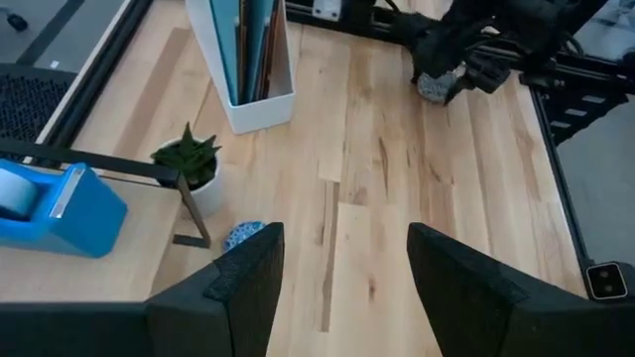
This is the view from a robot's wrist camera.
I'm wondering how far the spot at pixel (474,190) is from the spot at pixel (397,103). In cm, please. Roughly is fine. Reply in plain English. Going straight from the spot at pixel (397,103) to the spot at pixel (474,190) covers 19 centimeters.
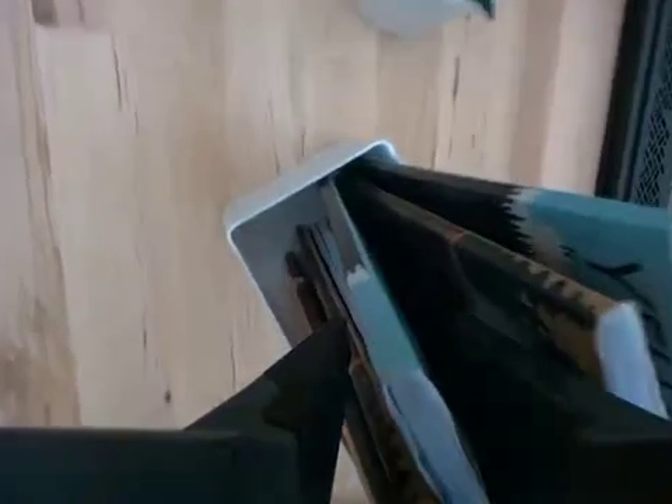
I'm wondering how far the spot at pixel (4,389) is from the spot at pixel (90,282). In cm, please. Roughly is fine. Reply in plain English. Going straight from the spot at pixel (90,282) to the spot at pixel (4,389) covers 8 centimeters.
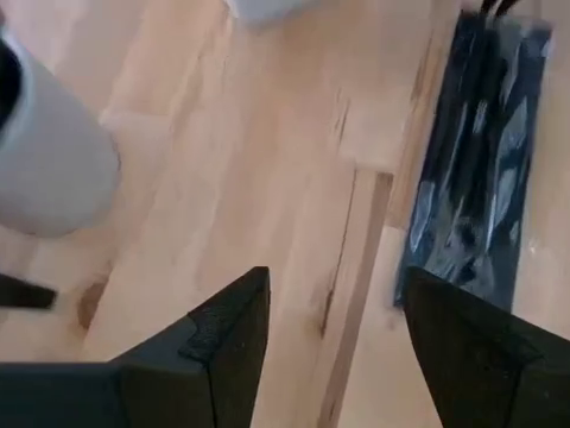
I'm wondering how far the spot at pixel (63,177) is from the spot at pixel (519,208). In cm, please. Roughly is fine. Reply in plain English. Going straight from the spot at pixel (519,208) to the spot at pixel (63,177) covers 23 centimeters.
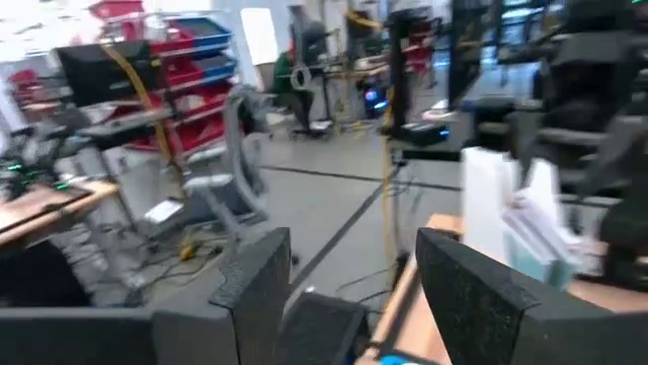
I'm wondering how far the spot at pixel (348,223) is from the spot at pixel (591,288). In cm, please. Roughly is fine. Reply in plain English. Going straight from the spot at pixel (591,288) to the spot at pixel (348,223) covers 198 centimeters.
